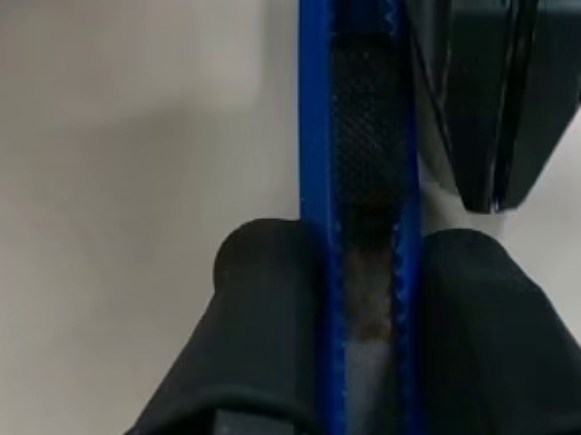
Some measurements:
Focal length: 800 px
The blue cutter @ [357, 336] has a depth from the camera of 9.2 centimeters.
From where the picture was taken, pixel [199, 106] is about 12.2 centimeters away.
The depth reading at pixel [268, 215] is 11.5 centimeters.
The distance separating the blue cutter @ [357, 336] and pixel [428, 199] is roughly 3.2 centimeters.
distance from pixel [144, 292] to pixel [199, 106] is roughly 2.9 centimeters
